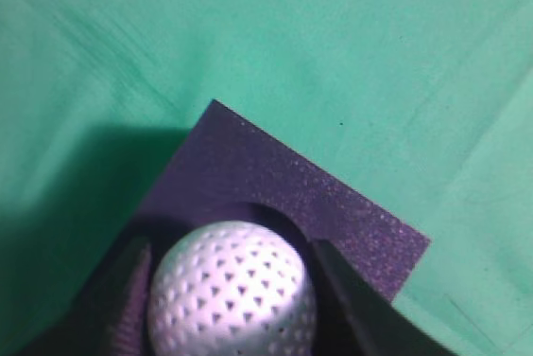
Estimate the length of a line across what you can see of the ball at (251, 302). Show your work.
Real size ≈ 3.6 cm
Edge pixels: (148, 302), (315, 302)
Apparent size = 315 - 148 = 167 px
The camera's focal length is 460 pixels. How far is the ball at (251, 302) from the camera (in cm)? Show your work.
Distance from the camera = focal length · real size / apparent size = 460 · 3.6 / 167 = 9.9 cm
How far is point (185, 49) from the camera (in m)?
0.261
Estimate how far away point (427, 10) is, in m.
0.243
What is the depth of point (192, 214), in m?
0.159
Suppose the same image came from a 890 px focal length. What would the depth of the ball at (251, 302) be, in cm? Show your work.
Distance from the camera = focal length · real size / apparent size = 890 · 3.6 / 167 = 19.2 cm
